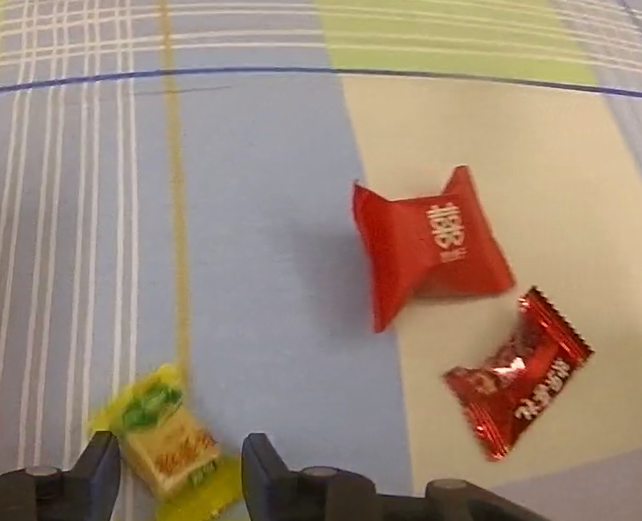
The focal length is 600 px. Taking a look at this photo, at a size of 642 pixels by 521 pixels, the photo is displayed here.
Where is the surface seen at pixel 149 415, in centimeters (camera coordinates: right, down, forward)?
(-4.8, 4.4, 16.1)

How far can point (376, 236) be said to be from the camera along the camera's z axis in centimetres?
18.4

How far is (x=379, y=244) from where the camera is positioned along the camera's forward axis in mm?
183

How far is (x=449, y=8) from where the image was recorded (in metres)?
0.289

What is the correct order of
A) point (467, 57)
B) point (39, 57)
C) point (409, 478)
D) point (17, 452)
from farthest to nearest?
1. point (467, 57)
2. point (39, 57)
3. point (409, 478)
4. point (17, 452)

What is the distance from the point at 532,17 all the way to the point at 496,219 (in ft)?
0.483

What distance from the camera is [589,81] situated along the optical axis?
0.936 feet

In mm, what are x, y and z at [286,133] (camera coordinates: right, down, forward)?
(-12, -50, 230)

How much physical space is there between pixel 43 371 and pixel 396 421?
11.4 cm

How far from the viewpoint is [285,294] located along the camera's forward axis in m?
0.198

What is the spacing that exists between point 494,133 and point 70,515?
8.87 inches

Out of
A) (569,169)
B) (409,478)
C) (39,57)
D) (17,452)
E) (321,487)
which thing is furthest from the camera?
(569,169)

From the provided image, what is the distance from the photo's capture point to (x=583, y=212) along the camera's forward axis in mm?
242

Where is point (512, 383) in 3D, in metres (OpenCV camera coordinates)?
(0.064, 0.038, 0.185)

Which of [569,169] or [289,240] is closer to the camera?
[289,240]

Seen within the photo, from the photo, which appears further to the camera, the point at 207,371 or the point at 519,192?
the point at 519,192

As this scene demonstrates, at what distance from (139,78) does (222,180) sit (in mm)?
62

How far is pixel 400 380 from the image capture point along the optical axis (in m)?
0.192

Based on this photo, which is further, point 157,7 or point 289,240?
point 157,7

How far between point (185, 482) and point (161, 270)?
0.237 ft

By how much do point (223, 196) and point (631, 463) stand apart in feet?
0.601

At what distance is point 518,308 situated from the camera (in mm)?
213

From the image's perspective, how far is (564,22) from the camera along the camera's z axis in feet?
1.006
